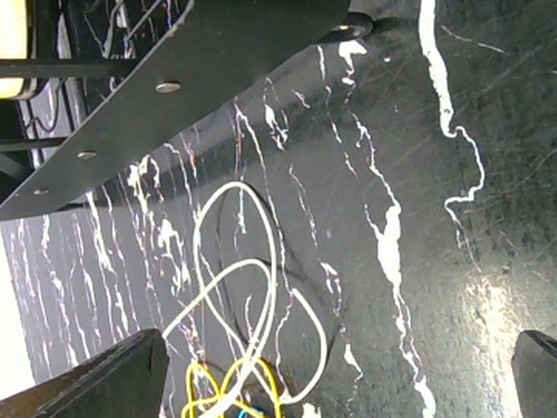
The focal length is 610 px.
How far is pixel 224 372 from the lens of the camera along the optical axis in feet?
1.080

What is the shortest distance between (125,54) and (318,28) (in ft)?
0.721

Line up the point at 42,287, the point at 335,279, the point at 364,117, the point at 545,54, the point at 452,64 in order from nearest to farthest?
the point at 545,54 → the point at 452,64 → the point at 364,117 → the point at 335,279 → the point at 42,287

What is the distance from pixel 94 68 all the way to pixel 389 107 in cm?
9.3

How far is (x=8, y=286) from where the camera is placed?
86.6 cm

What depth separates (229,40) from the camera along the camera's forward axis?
0.181m

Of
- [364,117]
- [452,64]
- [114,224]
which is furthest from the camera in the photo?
[114,224]

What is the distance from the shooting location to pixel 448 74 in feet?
0.582

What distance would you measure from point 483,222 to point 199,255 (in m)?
0.192

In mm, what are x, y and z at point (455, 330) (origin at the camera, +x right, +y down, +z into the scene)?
(56, 39, 185)

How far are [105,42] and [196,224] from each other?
0.145 metres

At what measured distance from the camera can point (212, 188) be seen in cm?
31.1

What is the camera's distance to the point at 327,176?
23.1 cm

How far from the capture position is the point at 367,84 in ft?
0.677

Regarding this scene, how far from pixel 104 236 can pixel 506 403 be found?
35.8cm

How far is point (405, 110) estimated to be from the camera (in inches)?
7.62

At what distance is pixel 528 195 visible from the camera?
158mm

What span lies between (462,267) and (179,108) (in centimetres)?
12.7

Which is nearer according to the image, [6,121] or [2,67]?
[2,67]

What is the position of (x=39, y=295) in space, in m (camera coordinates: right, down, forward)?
(-0.260, 0.096, 0.684)

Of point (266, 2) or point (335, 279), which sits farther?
point (335, 279)

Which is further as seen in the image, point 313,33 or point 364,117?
point 364,117

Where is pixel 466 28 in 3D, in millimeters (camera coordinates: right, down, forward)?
(53, -51, 170)
